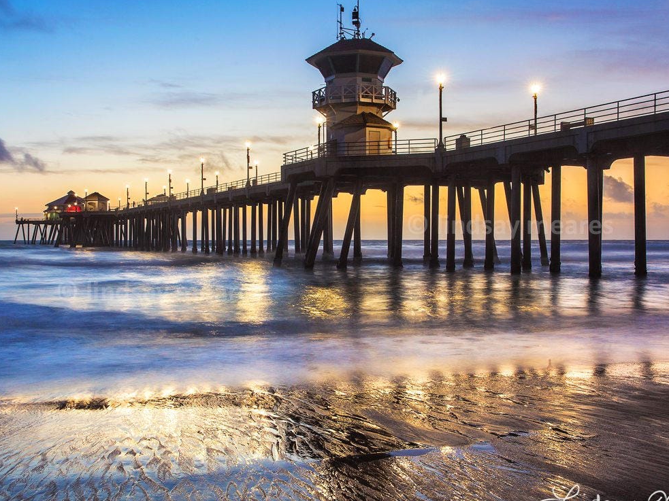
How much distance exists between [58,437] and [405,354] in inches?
235

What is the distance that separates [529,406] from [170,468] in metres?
3.84

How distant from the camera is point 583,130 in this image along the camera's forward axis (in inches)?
913

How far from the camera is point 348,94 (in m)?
38.8

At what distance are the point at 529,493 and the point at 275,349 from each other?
277 inches

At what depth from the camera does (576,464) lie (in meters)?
4.42

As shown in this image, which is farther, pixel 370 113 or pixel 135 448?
pixel 370 113

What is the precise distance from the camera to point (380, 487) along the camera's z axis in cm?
401

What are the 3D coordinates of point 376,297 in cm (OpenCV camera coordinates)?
(145, 163, 2008)

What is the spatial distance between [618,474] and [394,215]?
32737mm

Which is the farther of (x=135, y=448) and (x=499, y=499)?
(x=135, y=448)

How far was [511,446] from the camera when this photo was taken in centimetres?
484

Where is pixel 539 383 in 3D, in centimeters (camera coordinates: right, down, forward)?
(259, 169, 742)

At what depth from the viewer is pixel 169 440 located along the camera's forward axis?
16.8 feet

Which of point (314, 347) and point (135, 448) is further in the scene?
point (314, 347)

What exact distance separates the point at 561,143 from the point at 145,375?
2110 cm

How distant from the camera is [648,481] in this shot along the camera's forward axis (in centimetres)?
410

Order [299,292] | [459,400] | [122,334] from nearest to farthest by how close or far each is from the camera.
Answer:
[459,400]
[122,334]
[299,292]

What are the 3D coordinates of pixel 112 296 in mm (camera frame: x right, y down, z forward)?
(-8305, 1732, 21362)

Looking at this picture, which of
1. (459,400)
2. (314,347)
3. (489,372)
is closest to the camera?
(459,400)

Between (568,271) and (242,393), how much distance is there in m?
30.3

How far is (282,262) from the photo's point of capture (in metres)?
43.7

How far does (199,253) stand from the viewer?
6849 centimetres
